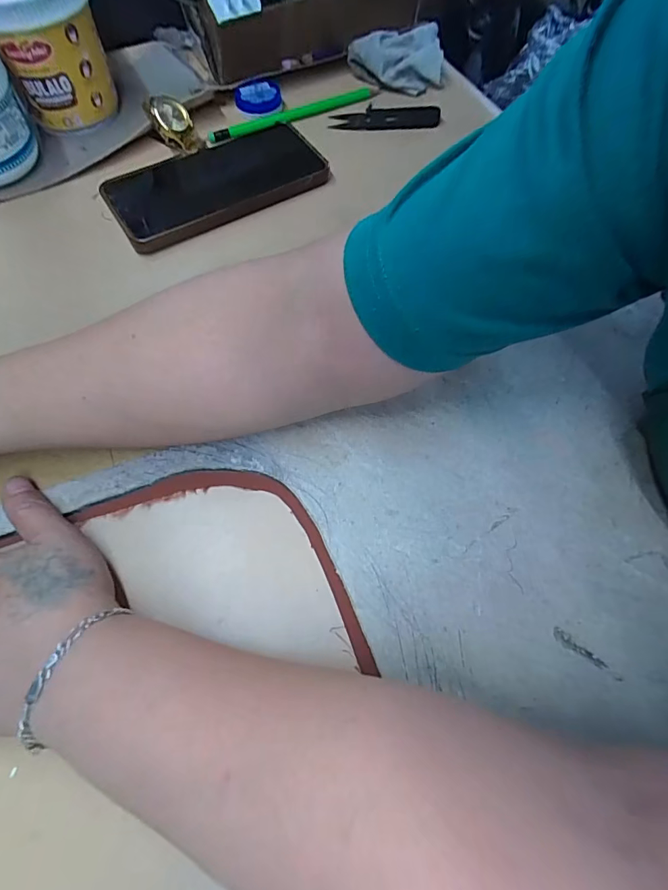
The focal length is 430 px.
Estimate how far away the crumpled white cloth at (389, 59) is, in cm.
41.3
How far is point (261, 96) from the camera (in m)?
0.392
